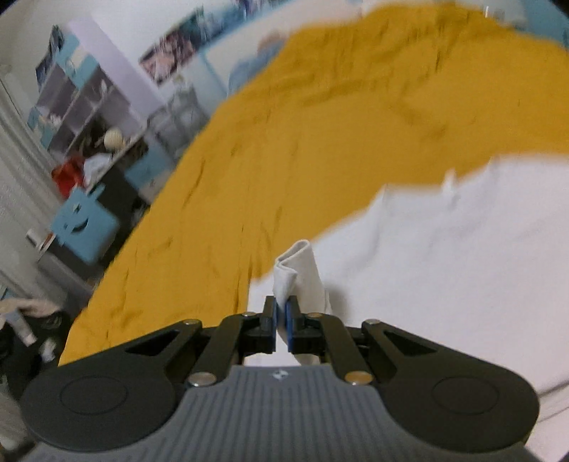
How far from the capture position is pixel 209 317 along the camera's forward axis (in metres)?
0.346

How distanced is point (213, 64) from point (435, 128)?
1667 mm

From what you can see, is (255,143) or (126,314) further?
(255,143)

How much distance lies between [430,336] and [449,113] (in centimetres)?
38.7

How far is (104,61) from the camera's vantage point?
1235 millimetres

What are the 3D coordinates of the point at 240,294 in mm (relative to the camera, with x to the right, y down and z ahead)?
(-53, 74, 347)

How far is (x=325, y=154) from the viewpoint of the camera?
1.601 ft

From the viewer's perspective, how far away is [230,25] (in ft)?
4.209

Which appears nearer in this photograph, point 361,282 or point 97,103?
point 361,282

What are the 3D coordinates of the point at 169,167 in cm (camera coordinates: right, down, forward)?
(-78.0, -50.0, 170.9)

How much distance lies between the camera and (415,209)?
0.945ft

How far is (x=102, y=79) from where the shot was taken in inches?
54.31

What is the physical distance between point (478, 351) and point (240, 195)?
0.494m

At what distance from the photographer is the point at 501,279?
17.9cm

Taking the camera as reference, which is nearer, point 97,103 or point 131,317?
point 131,317

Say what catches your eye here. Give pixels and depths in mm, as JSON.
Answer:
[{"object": "bedspread", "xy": [320, 124], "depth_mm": 601}, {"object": "white garment", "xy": [445, 256], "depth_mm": 230}]

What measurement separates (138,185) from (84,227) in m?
0.591

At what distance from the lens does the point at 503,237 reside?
200mm
